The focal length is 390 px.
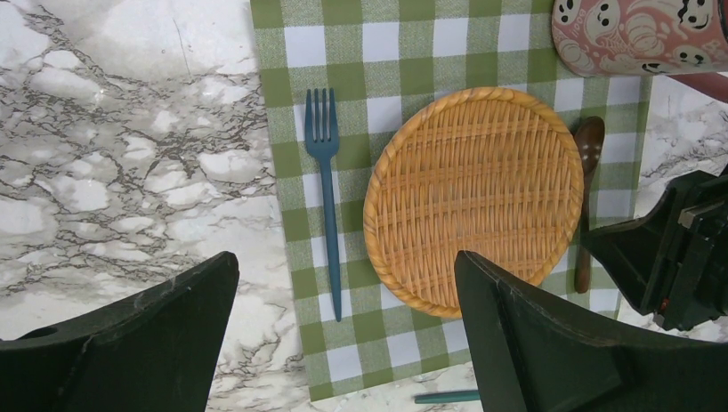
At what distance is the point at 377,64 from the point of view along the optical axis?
0.26 meters

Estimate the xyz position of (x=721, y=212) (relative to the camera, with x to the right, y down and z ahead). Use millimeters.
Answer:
(181, 3, 192)

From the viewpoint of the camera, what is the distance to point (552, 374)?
7.5 cm

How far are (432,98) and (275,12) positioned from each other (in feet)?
0.39

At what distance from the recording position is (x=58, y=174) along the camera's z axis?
240mm

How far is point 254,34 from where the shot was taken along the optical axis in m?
0.24

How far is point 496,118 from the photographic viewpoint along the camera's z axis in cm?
27.5

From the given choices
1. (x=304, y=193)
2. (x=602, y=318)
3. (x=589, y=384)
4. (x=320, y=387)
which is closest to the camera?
(x=589, y=384)

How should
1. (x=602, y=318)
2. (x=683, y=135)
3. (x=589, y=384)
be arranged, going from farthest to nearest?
(x=683, y=135) → (x=602, y=318) → (x=589, y=384)

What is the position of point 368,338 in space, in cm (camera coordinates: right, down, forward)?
(0.4, 10.9, 31.4)

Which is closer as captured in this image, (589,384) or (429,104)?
(589,384)

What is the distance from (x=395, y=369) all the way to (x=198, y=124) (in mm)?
239

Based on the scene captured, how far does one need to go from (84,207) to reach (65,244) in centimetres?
2.9

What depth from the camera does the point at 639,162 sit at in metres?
0.32

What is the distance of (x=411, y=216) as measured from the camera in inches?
11.24

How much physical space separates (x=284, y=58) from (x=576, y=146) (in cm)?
22.1

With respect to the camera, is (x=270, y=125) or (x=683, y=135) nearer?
(x=270, y=125)

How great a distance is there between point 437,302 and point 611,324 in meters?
0.23

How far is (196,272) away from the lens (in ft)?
0.38

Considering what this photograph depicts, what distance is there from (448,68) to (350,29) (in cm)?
7.4

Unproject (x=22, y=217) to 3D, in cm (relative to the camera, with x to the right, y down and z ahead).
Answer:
(-21.6, 0.7, 24.3)

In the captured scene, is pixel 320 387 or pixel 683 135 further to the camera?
pixel 683 135

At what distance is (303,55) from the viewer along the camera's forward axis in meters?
0.25
